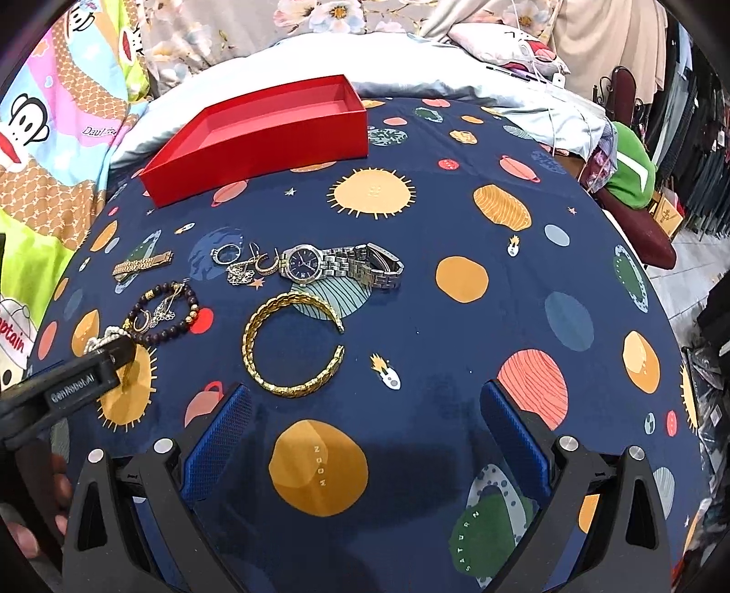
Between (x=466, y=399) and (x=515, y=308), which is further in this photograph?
(x=515, y=308)

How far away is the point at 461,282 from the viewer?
0.544 ft

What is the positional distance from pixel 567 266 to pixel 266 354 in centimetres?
21.3

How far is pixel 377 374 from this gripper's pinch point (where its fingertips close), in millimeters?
11

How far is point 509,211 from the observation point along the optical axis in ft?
0.66

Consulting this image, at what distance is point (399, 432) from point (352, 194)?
17.8 cm

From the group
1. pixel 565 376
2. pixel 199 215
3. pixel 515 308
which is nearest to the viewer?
pixel 565 376

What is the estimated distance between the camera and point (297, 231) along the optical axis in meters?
0.20

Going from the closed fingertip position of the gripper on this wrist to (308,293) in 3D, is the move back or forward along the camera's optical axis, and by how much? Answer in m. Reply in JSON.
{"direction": "forward", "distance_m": 0.028}

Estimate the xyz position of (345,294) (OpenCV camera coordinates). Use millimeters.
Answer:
(-12, -7, 165)

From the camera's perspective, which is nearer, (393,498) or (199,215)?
(393,498)

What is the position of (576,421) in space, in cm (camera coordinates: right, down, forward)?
(11.4, 6.2, 11.4)

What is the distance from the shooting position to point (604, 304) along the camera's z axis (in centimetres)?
15.2

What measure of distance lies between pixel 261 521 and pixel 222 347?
99 mm

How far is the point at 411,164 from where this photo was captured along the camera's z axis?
9.47 inches

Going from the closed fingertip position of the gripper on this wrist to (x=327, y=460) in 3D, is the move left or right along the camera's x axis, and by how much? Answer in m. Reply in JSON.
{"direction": "left", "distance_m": 0.019}

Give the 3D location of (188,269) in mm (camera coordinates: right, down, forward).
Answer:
(-138, -29, 187)

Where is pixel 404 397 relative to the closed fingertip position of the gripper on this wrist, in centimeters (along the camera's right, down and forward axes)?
(1.7, 0.7, 0.2)

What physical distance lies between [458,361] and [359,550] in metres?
0.11

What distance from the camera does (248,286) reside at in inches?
6.83

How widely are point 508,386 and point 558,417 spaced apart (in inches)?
1.42

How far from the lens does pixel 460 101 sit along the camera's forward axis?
381mm

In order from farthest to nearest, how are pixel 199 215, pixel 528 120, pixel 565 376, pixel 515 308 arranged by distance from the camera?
pixel 528 120
pixel 199 215
pixel 515 308
pixel 565 376

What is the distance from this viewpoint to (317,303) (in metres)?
0.16

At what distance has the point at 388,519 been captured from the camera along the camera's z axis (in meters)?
0.10

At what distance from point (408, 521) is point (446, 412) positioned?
0.06 meters
